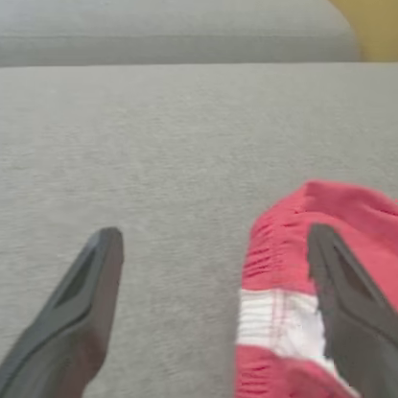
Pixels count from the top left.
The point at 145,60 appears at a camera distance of 54.0 centimeters.
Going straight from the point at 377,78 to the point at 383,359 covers 40.5 centimeters.
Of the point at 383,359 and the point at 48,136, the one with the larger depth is the point at 48,136.
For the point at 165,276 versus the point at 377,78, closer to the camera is the point at 165,276.
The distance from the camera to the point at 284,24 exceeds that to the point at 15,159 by 32.3 centimeters.
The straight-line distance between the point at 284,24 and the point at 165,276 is 47.3 centimeters.
